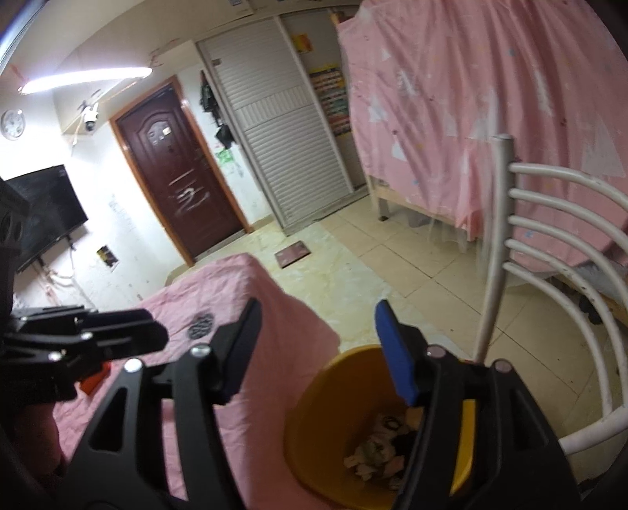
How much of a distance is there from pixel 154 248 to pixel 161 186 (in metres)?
0.721

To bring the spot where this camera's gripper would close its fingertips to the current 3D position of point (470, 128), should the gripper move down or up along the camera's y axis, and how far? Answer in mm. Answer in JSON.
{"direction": "up", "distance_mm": 521}

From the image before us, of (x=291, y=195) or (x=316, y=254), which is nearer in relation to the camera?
(x=316, y=254)

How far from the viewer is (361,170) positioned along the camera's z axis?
227.9 cm

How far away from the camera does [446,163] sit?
3.273ft

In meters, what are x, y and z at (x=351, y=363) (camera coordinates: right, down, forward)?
(0.045, 0.157, 0.301)

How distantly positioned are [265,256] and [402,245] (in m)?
1.171

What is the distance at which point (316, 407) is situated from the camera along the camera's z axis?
26.9cm

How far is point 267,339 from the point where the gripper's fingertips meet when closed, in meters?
0.189

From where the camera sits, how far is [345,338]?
3.558 ft

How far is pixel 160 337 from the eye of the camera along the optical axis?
0.350 ft

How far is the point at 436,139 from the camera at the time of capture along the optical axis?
3.256ft

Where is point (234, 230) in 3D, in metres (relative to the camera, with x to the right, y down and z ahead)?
(-0.976, -0.196, 2.722)

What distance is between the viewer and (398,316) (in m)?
1.069

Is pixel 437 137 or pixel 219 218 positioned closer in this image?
pixel 437 137

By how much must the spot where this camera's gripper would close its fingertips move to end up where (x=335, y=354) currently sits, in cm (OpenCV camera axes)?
(3.6, 18.7, 34.2)

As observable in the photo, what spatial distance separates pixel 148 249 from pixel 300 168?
6.356ft

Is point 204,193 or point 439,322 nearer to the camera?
point 439,322

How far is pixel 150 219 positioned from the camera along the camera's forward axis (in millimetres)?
2230

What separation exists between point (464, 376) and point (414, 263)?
4.437ft

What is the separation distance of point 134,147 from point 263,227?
6.010ft

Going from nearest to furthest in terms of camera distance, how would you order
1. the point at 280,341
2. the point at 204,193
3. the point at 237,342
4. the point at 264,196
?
the point at 237,342 < the point at 280,341 < the point at 264,196 < the point at 204,193

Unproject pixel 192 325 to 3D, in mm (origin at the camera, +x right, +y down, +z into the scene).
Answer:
(-175, 109, 294)

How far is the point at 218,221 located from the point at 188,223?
0.351m

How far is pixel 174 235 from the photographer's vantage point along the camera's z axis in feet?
7.884

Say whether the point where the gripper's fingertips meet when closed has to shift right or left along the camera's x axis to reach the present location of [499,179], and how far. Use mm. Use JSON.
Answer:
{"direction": "right", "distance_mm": 227}

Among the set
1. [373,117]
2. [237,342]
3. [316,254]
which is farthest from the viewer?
[316,254]
